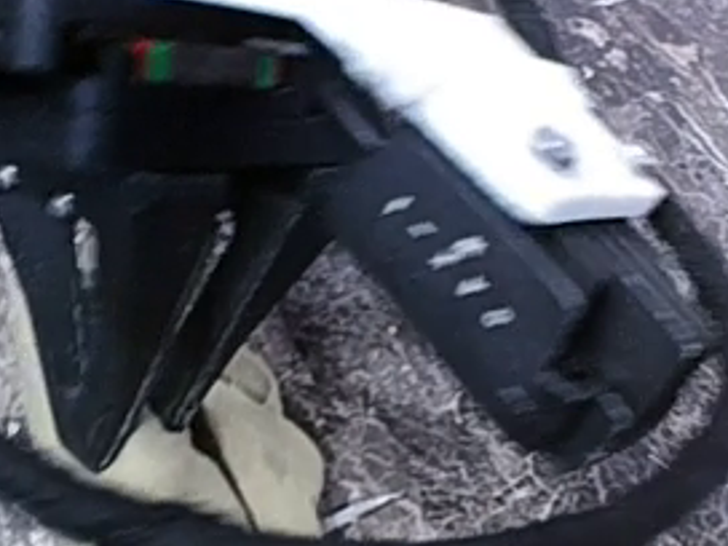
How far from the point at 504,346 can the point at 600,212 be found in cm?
2.2

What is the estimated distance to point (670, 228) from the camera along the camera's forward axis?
0.402ft

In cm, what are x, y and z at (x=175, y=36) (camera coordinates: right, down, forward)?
(-2.7, -3.5, 13.0)

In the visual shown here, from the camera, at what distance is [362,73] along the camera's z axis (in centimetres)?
12.0

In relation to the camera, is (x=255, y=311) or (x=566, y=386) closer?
(x=566, y=386)

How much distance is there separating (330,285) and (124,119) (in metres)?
0.131

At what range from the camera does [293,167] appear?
6.29 inches

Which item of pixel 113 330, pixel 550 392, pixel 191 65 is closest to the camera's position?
pixel 550 392

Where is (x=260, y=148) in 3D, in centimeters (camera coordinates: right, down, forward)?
(-1.7, -2.1, 15.0)

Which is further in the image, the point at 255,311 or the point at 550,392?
the point at 255,311

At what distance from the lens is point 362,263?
123mm

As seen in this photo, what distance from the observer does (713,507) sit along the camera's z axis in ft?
0.767

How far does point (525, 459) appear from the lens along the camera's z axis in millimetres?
234

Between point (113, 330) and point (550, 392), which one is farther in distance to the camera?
point (113, 330)

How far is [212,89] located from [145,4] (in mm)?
18

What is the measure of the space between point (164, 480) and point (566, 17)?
0.747ft

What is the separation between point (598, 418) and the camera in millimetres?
107

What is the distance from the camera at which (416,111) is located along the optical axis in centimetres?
11.6

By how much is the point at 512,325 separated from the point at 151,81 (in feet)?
0.205

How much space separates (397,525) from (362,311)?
0.197 ft

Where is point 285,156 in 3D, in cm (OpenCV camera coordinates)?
(-1.3, -2.0, 15.4)

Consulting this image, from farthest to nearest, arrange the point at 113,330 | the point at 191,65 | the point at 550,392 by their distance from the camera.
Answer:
the point at 113,330 > the point at 191,65 > the point at 550,392

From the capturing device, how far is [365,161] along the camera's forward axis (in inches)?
4.71
